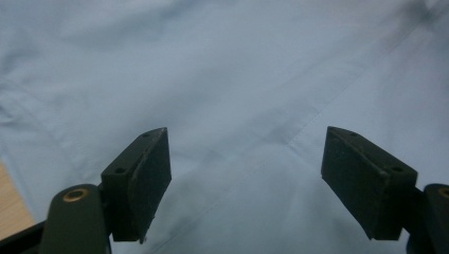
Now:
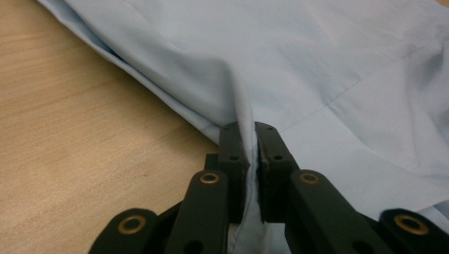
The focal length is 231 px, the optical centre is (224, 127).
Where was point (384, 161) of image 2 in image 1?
hidden
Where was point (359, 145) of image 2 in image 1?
hidden
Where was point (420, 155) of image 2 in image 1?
[432, 141]
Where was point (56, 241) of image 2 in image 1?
out of view
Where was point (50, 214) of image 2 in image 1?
out of view
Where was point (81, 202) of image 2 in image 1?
out of view
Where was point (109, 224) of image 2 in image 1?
on the gripper
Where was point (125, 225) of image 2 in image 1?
on the gripper
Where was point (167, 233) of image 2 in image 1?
on the gripper
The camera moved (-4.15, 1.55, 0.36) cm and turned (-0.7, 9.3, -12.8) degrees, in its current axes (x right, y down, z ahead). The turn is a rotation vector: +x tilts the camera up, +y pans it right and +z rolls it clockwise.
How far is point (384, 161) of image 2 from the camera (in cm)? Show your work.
In image 1: hidden, so can't triangulate
Estimated depth ≈ 16.3 cm
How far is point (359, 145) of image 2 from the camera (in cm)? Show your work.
In image 1: hidden, so can't triangulate
Estimated depth ≈ 16.2 cm
